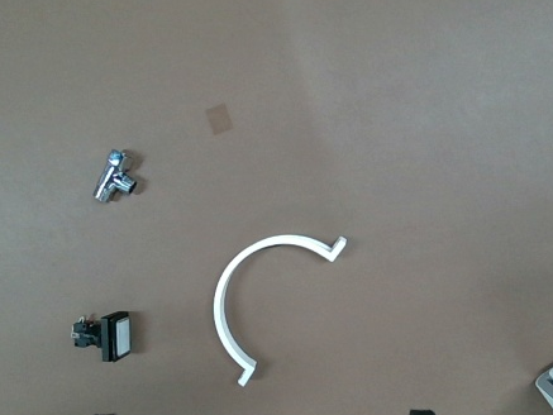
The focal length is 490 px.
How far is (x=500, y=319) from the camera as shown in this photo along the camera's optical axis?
1.743 feet

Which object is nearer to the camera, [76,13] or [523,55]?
[523,55]

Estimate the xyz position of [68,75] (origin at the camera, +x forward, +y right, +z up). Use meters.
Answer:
(0.561, -0.230, 0.146)

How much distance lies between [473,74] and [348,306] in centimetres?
28.9

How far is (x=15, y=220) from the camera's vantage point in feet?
1.867

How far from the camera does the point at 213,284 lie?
55.4cm

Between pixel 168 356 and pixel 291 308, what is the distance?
152 mm

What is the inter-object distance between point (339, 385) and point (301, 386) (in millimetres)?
43

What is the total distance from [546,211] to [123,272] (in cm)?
47.7

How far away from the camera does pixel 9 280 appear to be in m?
0.571

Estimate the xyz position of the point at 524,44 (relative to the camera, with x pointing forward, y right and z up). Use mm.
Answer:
(524, 267, 175)

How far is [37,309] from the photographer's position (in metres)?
0.569

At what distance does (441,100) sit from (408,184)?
0.317ft

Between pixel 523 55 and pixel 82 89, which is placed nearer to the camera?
pixel 523 55

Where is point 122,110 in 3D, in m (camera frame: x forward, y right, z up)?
(0.558, -0.171, 0.107)

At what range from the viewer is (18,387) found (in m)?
0.573

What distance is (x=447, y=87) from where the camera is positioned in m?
0.531

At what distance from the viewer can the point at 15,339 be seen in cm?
57.2

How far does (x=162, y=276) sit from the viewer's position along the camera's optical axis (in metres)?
0.558

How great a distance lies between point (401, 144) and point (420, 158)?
2.6cm
